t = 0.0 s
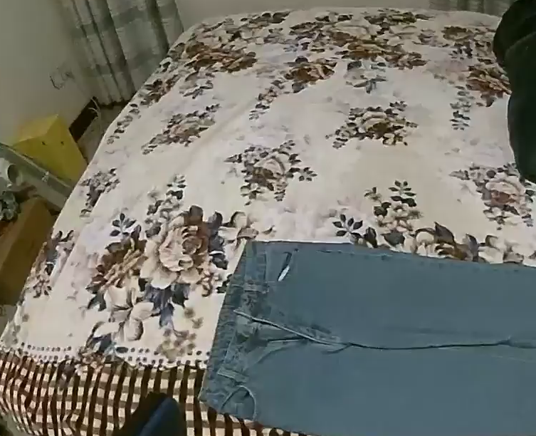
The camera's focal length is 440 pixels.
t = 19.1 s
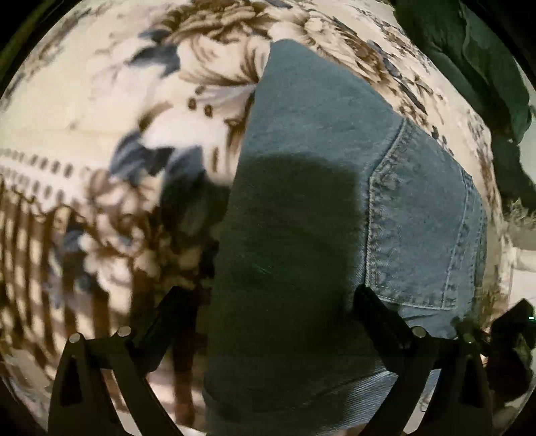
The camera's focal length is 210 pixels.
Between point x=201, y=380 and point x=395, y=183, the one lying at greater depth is point x=395, y=183.
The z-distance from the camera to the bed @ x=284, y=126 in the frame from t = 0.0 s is 1.16 m.
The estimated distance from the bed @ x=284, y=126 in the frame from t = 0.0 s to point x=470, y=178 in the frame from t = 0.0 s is 0.51 m.
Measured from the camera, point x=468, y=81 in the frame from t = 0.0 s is 1.17 m away.
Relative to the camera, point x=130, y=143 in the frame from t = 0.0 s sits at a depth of 1.28 m.
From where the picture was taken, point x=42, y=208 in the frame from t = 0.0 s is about 1.60 m away.
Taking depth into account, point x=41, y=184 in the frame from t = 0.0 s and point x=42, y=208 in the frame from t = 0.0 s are 0.09 m apart.
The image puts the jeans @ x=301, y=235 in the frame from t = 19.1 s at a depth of 0.11 m.
